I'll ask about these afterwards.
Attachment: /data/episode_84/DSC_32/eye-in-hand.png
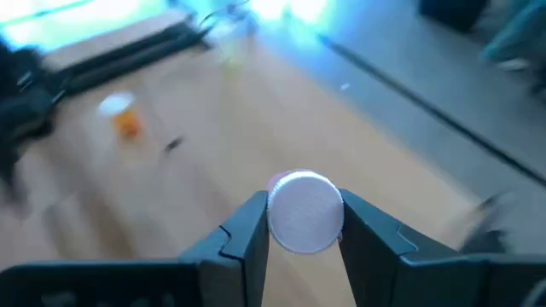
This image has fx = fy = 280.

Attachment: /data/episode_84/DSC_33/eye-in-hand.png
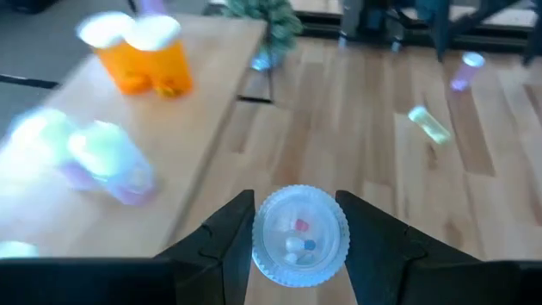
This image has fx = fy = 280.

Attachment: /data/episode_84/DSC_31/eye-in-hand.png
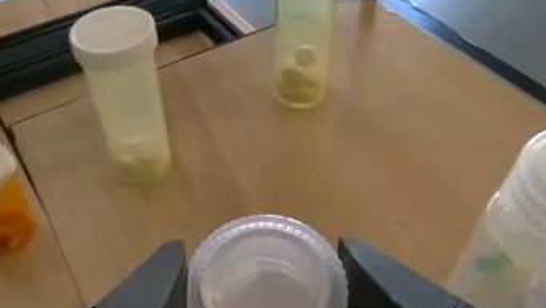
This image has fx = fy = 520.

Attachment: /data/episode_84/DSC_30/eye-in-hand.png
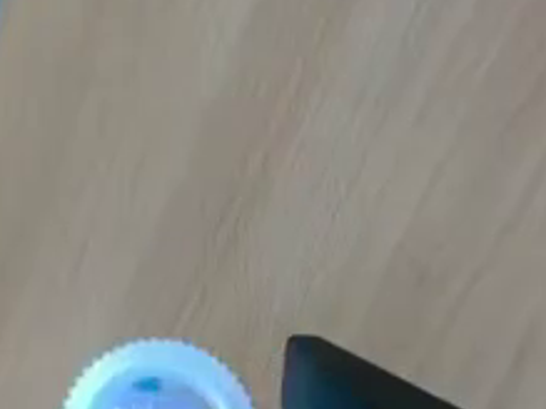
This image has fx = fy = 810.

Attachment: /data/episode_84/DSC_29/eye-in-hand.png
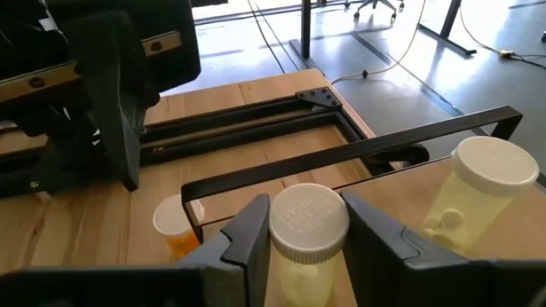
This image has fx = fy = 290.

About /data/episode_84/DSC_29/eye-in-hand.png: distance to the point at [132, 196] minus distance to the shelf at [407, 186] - 19.8cm
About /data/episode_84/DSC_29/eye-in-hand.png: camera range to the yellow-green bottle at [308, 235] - 8.6cm
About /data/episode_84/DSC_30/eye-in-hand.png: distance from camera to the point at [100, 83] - 20.0cm
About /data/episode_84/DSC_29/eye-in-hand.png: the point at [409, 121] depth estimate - 187.3cm
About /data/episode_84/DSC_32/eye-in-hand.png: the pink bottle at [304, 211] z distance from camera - 9.4cm
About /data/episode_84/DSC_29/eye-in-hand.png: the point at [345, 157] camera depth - 15.4cm
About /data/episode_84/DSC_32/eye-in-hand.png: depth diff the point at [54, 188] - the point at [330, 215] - 34.6cm
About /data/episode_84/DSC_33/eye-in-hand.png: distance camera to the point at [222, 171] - 40.5cm
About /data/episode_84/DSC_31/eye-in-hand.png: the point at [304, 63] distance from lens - 21.6cm
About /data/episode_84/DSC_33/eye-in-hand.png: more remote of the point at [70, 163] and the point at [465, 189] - The point at [465, 189]
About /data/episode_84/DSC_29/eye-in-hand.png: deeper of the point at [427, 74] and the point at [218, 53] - The point at [218, 53]
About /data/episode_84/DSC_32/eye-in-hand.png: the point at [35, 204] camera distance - 42.3cm
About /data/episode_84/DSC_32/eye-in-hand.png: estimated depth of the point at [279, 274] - 38.0cm
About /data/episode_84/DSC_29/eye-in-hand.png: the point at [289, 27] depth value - 312.6cm
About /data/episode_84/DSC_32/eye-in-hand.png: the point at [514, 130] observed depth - 172.5cm
